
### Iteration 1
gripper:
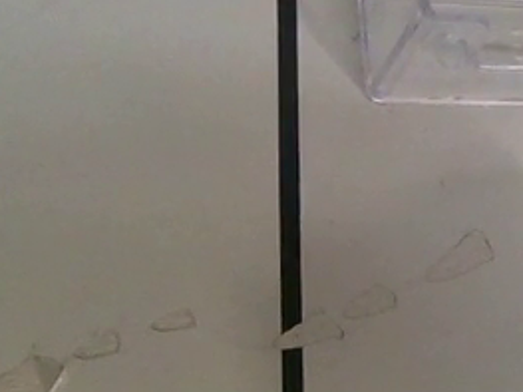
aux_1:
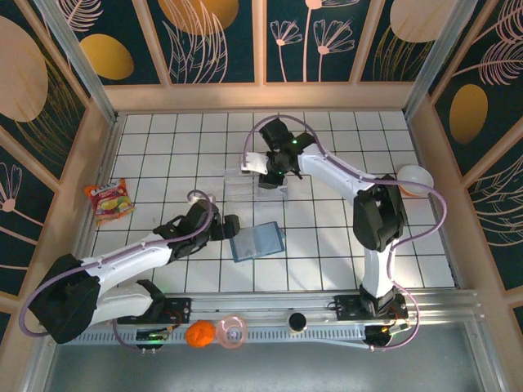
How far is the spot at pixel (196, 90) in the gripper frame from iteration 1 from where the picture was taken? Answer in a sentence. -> The depth of the spot at pixel (196, 90) in the gripper frame from iteration 1 is 14.9 centimeters.

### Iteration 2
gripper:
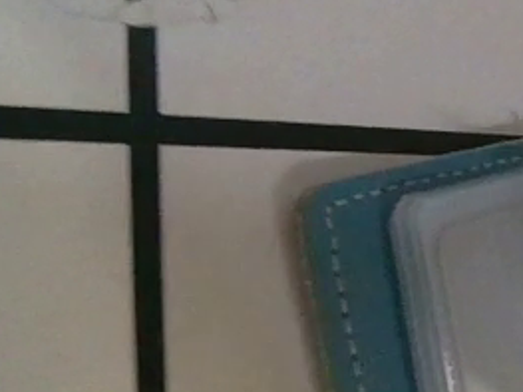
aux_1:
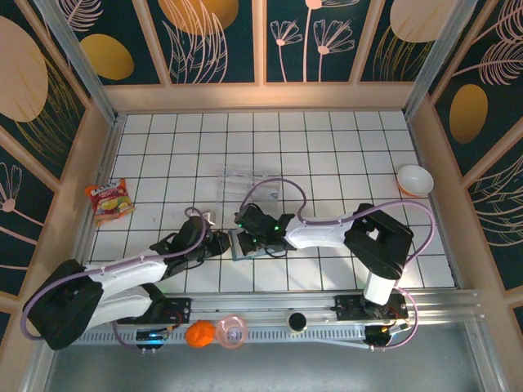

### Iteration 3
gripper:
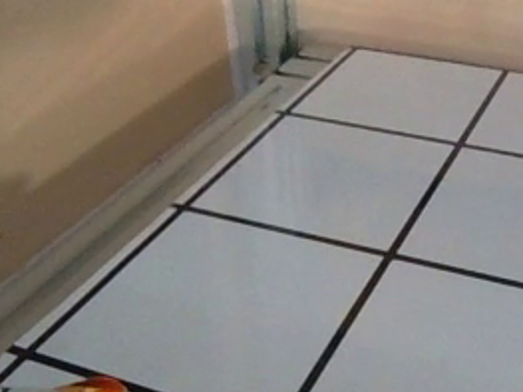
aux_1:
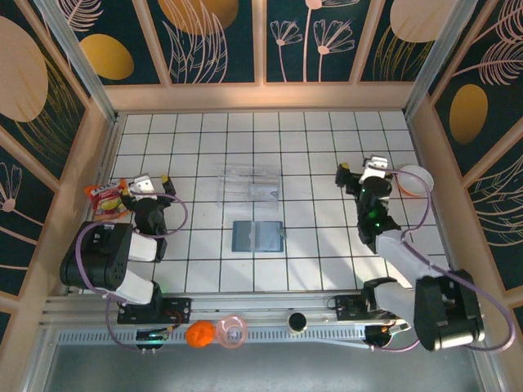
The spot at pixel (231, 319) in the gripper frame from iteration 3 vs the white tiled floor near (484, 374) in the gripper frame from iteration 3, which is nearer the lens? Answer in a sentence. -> Between the spot at pixel (231, 319) in the gripper frame from iteration 3 and the white tiled floor near (484, 374) in the gripper frame from iteration 3, the one more in the foreground is the white tiled floor near (484, 374) in the gripper frame from iteration 3.
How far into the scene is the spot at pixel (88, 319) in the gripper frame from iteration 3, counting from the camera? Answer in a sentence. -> From the lens, the spot at pixel (88, 319) in the gripper frame from iteration 3 is about 30.6 centimeters away.
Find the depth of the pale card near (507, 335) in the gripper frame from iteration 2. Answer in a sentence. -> The pale card near (507, 335) in the gripper frame from iteration 2 is at a depth of 11.3 centimeters.
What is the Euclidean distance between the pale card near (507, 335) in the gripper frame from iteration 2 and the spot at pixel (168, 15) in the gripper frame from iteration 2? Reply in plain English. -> Straight-line distance, the pale card near (507, 335) in the gripper frame from iteration 2 to the spot at pixel (168, 15) in the gripper frame from iteration 2: 6.6 centimeters.
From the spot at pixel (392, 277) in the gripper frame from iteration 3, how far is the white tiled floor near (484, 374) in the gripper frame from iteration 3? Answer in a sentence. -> The direct distance between the spot at pixel (392, 277) in the gripper frame from iteration 3 and the white tiled floor near (484, 374) in the gripper frame from iteration 3 works out to 6.2 centimeters.
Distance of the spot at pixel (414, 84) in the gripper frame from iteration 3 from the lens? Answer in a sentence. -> The distance between the lens and the spot at pixel (414, 84) in the gripper frame from iteration 3 is 45.6 centimeters.
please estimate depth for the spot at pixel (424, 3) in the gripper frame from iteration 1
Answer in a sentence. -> The spot at pixel (424, 3) in the gripper frame from iteration 1 appears at a camera distance of 16.0 centimeters.
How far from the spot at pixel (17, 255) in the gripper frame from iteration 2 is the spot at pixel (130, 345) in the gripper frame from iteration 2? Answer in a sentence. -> A string stretched from the spot at pixel (130, 345) in the gripper frame from iteration 2 to the spot at pixel (17, 255) in the gripper frame from iteration 2 would measure 1.7 centimeters.
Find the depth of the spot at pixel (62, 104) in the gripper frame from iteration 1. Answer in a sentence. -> The camera is separated from the spot at pixel (62, 104) in the gripper frame from iteration 1 by 14.5 centimeters.
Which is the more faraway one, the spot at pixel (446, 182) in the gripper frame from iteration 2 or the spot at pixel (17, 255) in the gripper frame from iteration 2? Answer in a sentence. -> Of the spot at pixel (446, 182) in the gripper frame from iteration 2 and the spot at pixel (17, 255) in the gripper frame from iteration 2, the one with the larger depth is the spot at pixel (446, 182) in the gripper frame from iteration 2.
